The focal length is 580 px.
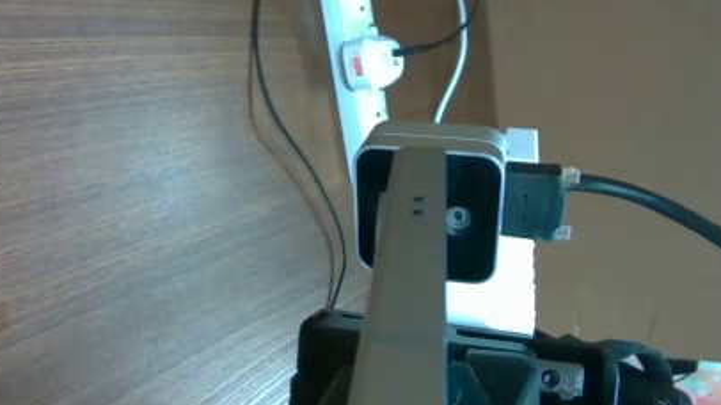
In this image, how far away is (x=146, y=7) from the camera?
40.4 centimetres

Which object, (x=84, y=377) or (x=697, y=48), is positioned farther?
(x=697, y=48)

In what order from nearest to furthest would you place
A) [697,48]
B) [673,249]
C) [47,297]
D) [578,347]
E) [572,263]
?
[578,347], [47,297], [697,48], [673,249], [572,263]

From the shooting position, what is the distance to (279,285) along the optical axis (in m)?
0.516

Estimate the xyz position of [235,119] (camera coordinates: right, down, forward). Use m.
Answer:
(-0.100, -0.067, 0.472)

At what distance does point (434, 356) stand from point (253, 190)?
427mm

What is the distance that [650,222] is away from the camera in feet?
2.734

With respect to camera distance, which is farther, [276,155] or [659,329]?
[659,329]

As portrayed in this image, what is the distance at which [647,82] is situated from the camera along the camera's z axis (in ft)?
2.564

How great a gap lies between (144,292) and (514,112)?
2.161ft

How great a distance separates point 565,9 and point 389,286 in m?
0.837

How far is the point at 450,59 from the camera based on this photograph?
2.572ft

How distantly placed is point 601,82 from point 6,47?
2.419ft

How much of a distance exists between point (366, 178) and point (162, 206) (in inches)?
11.62

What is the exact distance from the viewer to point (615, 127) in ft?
2.697

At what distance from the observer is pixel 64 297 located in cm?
36.3

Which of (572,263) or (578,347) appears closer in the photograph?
(578,347)

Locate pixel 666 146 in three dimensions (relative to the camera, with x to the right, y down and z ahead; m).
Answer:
(0.439, -0.080, 0.791)

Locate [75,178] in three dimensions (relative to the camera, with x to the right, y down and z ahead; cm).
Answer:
(-17.5, -1.5, 36.6)

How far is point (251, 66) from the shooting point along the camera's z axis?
19.14 inches

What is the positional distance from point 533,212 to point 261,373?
38.7 centimetres

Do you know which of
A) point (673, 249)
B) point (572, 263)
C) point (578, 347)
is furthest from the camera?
point (572, 263)

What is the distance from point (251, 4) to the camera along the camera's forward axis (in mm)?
483
